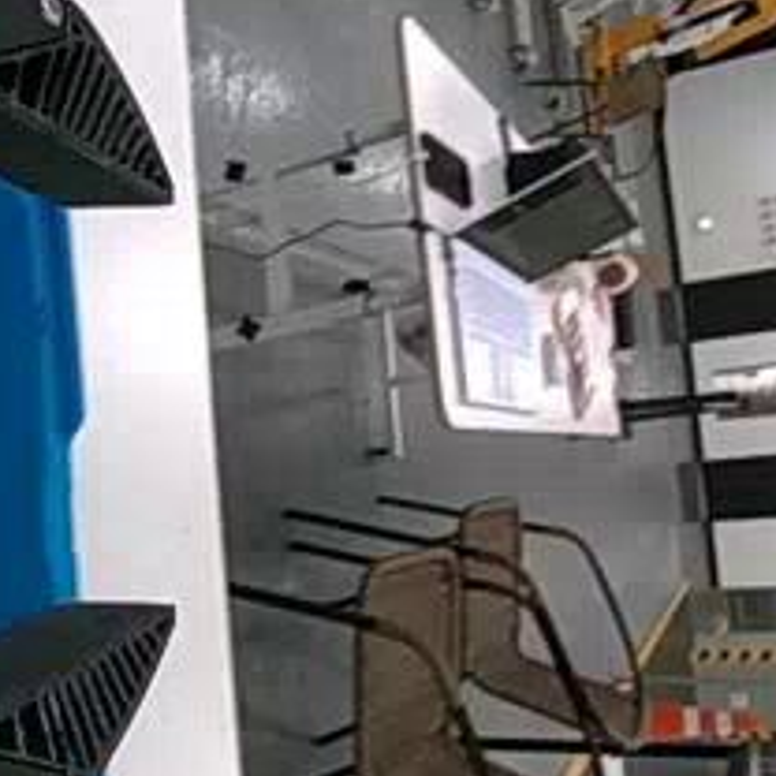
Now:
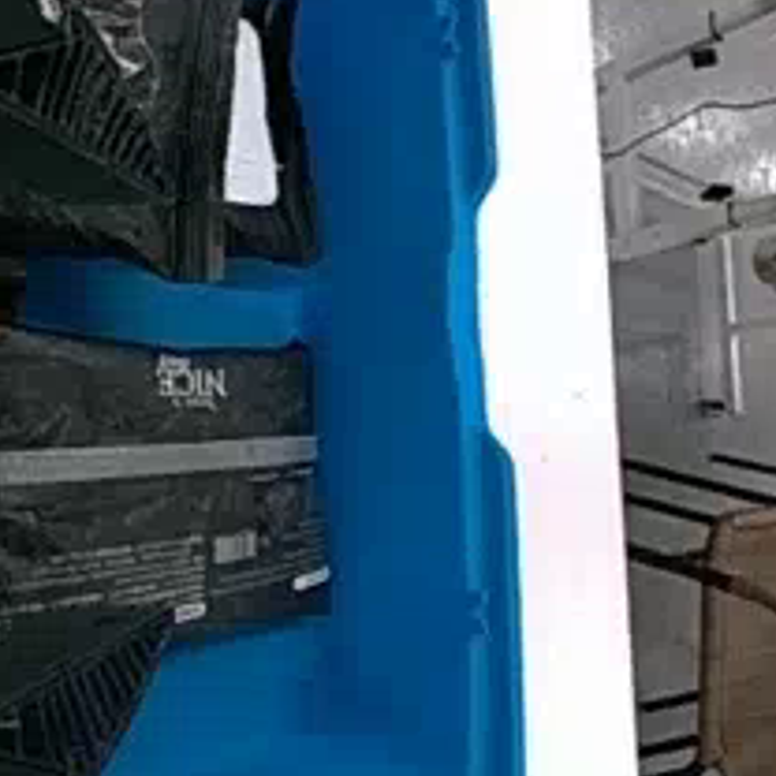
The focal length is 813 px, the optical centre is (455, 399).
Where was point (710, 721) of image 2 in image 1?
[364, 751]
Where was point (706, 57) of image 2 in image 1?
[346, 167]
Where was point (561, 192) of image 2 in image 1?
[169, 364]
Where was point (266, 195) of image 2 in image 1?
out of view
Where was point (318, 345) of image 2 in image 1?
out of view
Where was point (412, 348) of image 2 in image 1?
[17, 549]
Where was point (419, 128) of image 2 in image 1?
[21, 383]
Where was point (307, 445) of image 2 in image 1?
out of view
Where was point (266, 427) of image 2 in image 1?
out of view
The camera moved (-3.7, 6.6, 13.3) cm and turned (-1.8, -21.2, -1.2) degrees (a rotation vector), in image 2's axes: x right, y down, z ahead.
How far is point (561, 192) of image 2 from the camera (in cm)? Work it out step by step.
In image 1: (169, 364)
Lens distortion: small
Corrected for the turn = (169, 364) rotated by (1.8, 21.2, 1.2) degrees = (482, 338)
Disparity in y = 338 - 192 = 146 px
Pixels from centre = 338 - 399 = -61 px
Depth = (focal length · move down - pixels from centre · move ahead) / disparity = (813 · 6.6 - (-61) · 13.3) / 146 = (5365.8 - (-811.3)) / 146 = 6177.1 / 146 = 42.3 cm
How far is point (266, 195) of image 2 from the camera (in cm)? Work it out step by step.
In image 1: out of view, so can't triangulate
Estimated depth ≈ 24.4 cm
